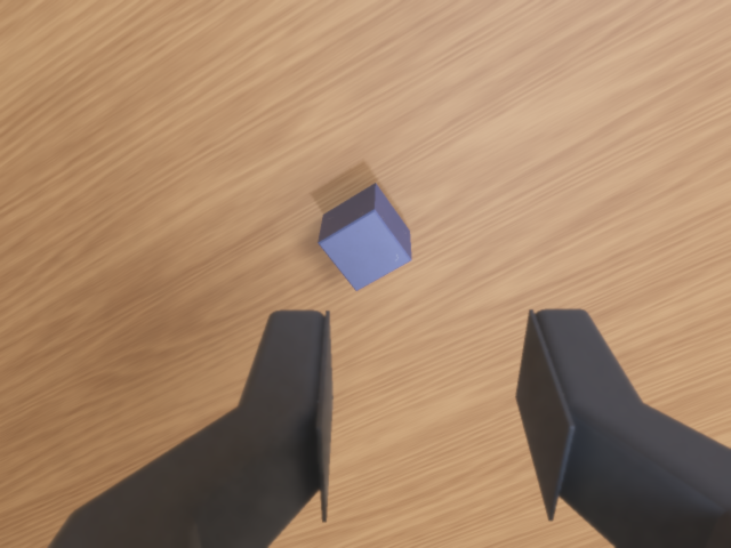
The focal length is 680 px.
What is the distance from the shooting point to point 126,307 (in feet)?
0.910

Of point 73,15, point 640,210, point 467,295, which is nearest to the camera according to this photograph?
point 73,15

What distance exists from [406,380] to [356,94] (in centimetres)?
12.6

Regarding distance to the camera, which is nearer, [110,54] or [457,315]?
[110,54]

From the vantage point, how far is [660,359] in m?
0.283

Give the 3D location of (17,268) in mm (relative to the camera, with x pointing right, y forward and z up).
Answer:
(-138, 269, 2)

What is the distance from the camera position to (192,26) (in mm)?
220

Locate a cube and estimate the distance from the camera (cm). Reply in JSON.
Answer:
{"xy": [366, 238], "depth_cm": 23.1}

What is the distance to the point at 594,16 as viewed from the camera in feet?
0.705

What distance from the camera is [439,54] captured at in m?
0.222

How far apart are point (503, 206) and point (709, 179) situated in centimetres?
7.3

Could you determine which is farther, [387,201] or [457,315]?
[457,315]

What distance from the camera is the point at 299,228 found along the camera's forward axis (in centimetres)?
25.7

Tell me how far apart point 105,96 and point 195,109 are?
3.1cm

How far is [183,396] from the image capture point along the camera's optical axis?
0.301m

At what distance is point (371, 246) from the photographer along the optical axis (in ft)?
0.764

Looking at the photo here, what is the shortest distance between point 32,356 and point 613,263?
244mm

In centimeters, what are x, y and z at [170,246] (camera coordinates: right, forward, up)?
(-7.5, 26.2, 1.1)
